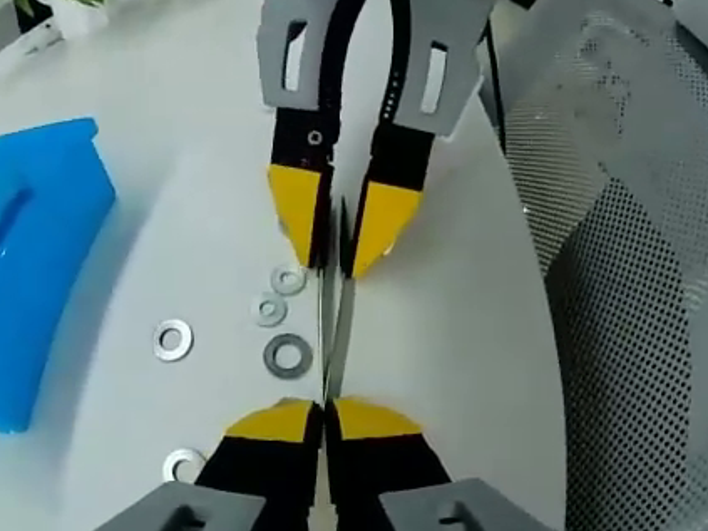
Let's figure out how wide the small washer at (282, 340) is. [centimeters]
1.9 cm
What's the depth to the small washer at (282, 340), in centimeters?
13.8 cm
